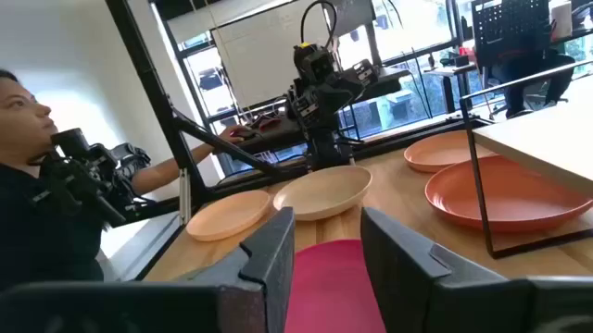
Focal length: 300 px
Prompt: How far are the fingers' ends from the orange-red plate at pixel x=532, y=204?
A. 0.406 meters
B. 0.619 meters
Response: A

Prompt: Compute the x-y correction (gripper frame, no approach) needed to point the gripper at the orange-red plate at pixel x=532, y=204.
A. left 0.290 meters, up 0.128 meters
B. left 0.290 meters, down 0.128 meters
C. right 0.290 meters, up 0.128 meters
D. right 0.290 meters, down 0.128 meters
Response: D

